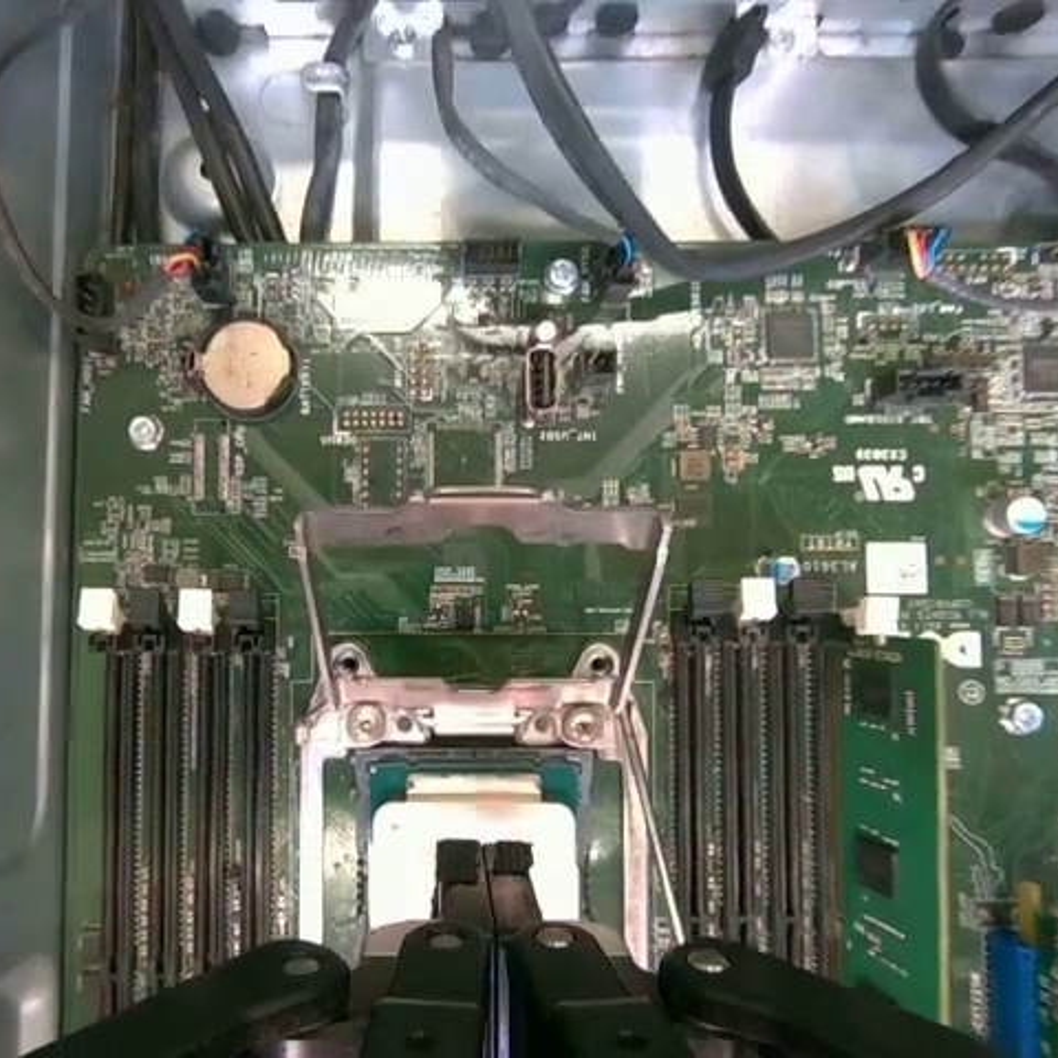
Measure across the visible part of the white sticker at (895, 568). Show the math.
Physical size ≈ 1.3 cm
Endpoints: (867, 568), (926, 568)
Apparent size = 926 − 867 = 59 px
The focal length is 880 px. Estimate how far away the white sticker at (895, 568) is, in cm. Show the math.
Depth = focal length × physical size / apparent size = 880 × 1.3 / 59 = 19.4 cm
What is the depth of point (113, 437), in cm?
19.8
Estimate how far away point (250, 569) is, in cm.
19.6
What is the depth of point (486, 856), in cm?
15.2
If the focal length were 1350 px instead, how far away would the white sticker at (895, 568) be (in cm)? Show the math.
Depth = focal length × physical size / apparent size = 1350 × 1.3 / 59 = 29.7 cm
